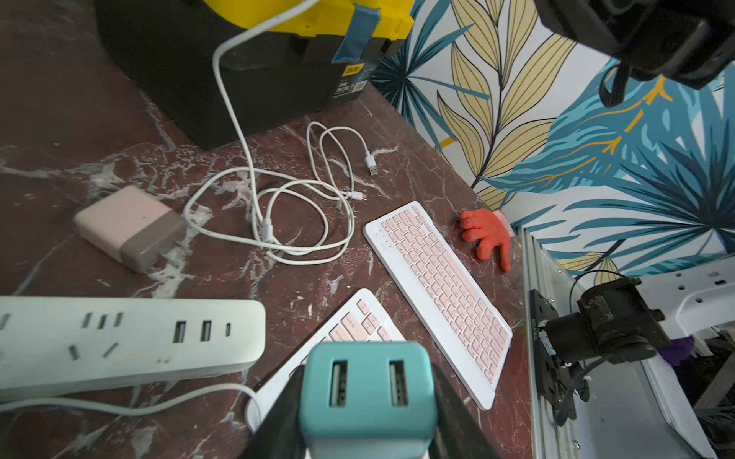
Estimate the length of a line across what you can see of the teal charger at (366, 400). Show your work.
Physical size ~ 3.9 cm
Endpoints: (300, 400), (436, 400)
Size in the image = 436 - 300 = 136 px
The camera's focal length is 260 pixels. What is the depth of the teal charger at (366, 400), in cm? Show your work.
Distance from the camera = focal length * physical size / size in the image = 260 * 3.9 / 136 = 7.5 cm
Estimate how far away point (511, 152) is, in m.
0.61
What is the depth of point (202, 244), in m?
0.22
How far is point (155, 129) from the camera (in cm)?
24.3
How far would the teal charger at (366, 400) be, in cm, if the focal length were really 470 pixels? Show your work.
Distance from the camera = focal length * physical size / size in the image = 470 * 3.9 / 136 = 13.5 cm
